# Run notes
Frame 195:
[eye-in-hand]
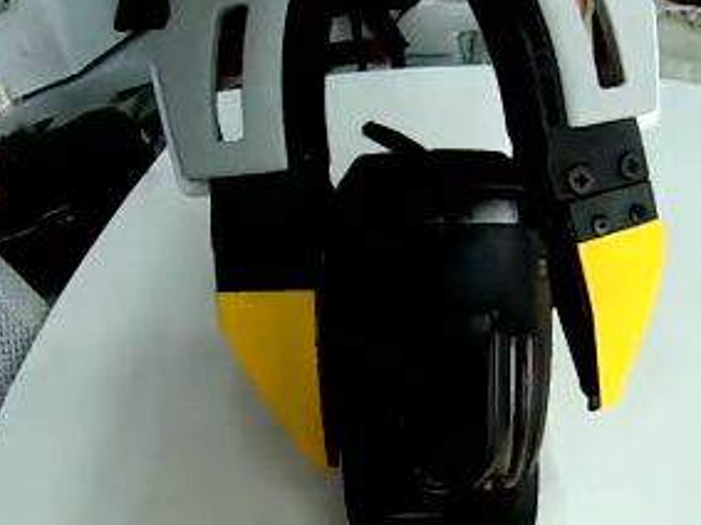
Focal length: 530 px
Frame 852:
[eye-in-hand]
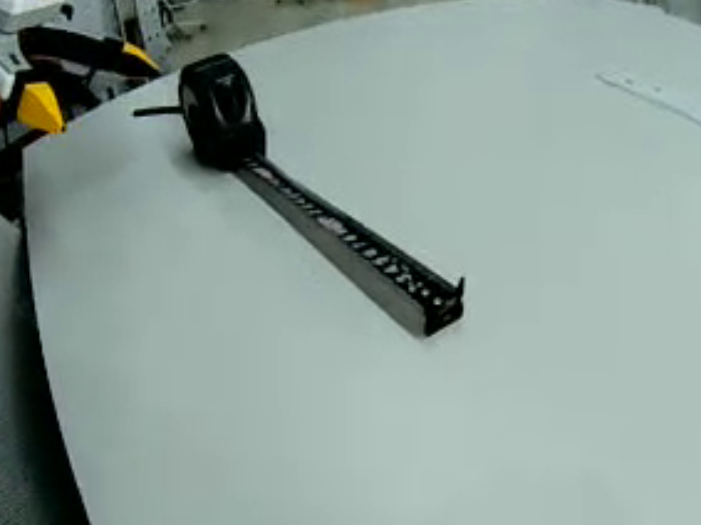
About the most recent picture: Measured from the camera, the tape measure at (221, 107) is thirty-nine centimetres away.
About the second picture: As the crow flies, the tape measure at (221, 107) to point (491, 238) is twenty-three centimetres.
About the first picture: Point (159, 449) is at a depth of sixteen centimetres.
